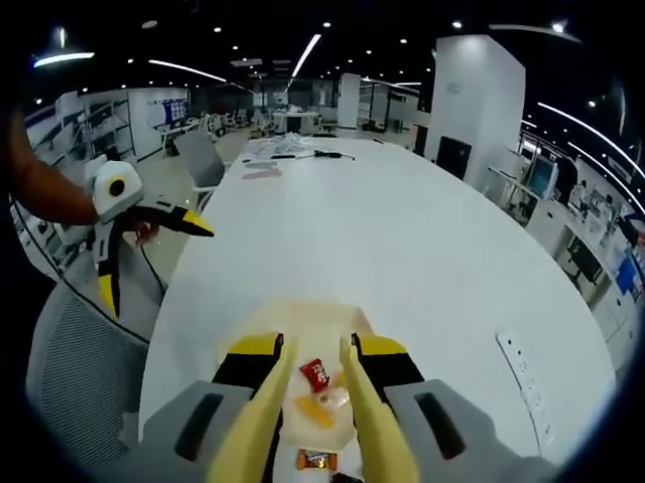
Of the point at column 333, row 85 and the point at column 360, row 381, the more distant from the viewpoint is the point at column 333, row 85.
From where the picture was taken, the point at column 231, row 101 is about 536 centimetres away.
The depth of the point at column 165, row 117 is 454 centimetres.
